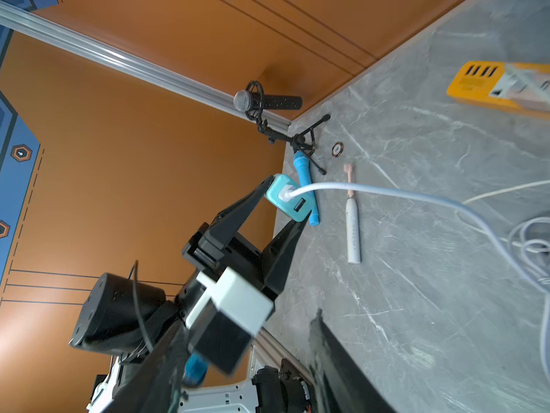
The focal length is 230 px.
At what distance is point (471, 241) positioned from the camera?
1.219 feet

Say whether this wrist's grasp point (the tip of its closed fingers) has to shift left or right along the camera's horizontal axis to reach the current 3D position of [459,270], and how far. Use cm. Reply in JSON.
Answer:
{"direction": "right", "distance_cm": 27.9}

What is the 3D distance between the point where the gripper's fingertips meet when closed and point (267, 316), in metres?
0.045

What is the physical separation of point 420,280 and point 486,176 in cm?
17.4

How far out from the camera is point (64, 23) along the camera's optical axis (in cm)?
57.3

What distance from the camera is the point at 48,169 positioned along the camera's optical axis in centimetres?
57.6

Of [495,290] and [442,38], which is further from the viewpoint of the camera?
[442,38]

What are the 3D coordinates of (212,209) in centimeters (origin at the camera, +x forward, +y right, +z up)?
(81.6, -23.0, -0.9)

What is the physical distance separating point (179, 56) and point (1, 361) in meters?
0.902

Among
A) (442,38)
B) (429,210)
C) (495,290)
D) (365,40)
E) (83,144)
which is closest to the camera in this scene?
(495,290)

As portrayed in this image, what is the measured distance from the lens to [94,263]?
2.060ft

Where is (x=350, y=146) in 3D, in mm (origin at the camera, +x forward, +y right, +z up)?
(610, 187, 142)

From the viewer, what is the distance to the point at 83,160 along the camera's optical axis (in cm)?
62.0

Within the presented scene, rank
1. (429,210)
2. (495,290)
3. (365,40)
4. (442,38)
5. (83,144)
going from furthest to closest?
(83,144) > (365,40) > (442,38) > (429,210) > (495,290)

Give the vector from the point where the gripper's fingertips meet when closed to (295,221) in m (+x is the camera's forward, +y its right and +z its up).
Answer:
(0.128, 0.029, 0.036)

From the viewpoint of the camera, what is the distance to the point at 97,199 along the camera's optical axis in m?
0.635

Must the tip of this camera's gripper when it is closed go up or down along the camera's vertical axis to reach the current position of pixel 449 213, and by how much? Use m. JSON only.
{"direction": "up", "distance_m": 0.039}

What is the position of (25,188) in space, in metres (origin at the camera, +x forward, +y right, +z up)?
(0.550, -0.678, 0.046)

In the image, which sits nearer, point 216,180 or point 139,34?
point 139,34

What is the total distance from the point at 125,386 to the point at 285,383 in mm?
630

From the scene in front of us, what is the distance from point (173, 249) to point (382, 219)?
0.617 m

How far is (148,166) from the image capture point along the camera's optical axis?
71.0cm

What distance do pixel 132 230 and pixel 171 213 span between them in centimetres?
12.5

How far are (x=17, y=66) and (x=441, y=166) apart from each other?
1.033 m

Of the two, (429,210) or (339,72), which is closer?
(429,210)

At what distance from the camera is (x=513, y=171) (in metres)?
0.348

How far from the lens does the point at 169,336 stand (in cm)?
8.0
